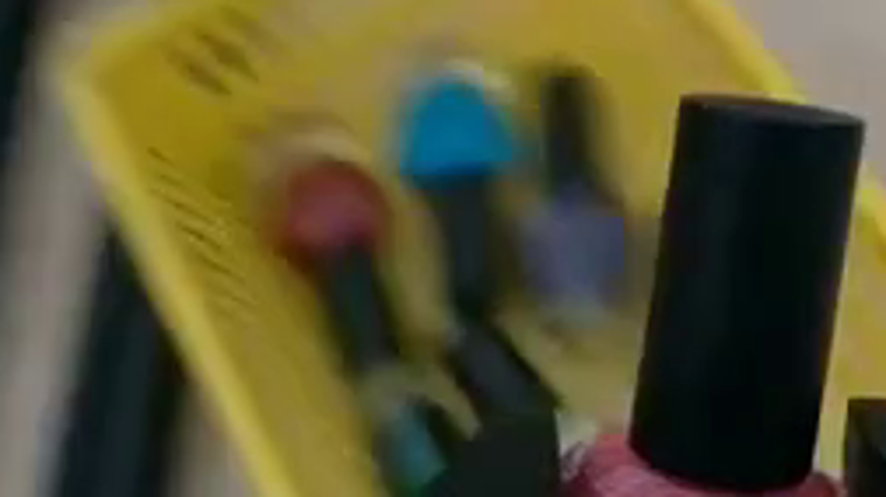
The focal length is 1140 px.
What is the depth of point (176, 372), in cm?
24.4
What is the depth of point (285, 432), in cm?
19.5
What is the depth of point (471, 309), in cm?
23.6
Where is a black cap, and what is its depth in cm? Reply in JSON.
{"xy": [754, 232], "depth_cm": 8.2}
